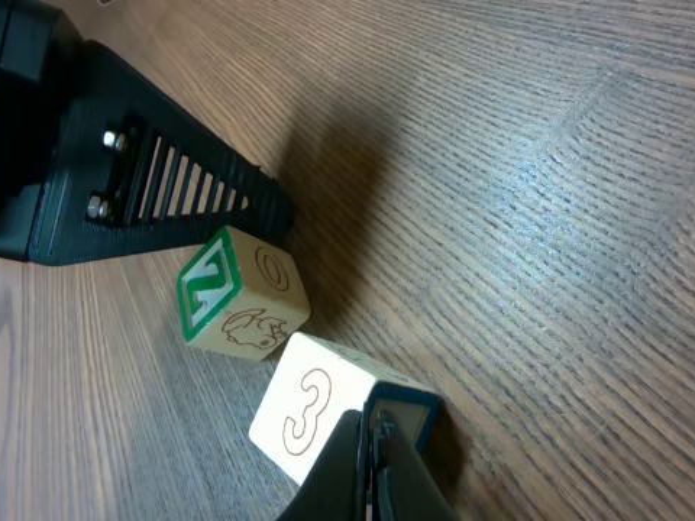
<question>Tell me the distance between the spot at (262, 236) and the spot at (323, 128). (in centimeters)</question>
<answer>5.1</answer>
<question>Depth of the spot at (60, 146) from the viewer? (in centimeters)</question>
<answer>13.4</answer>
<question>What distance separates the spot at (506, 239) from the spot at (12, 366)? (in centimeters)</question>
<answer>35.5</answer>
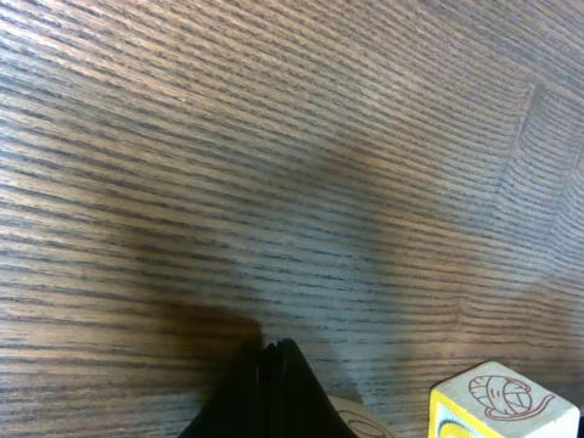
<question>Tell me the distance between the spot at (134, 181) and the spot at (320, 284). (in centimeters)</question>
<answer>5.3</answer>
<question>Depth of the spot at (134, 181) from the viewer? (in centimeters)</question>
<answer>7.8</answer>
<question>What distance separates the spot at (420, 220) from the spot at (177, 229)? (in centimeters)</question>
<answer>7.0</answer>
